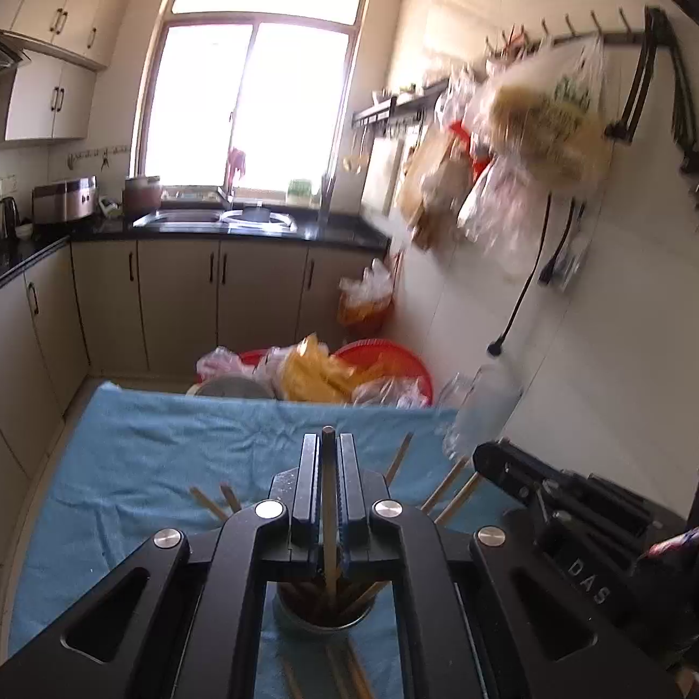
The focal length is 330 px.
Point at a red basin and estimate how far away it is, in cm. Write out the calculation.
Position in the image: (385, 366)
Edges: (345, 344), (432, 381)
Size in pixels = √((432 − 345)² + (381 − 344)²) = 95 px
True size ≈ 28.0 cm
Depth = focal length × true size / size in pixels = 330 × 28.0 / 95 = 97.3 cm
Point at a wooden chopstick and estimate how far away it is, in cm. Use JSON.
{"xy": [329, 516], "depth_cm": 11.7}
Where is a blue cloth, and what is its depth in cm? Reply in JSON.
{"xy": [159, 463], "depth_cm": 39.3}
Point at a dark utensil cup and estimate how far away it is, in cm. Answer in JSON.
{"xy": [321, 619], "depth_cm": 20.1}
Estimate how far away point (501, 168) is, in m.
0.502
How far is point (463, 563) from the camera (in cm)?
6.4
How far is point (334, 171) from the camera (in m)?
1.565
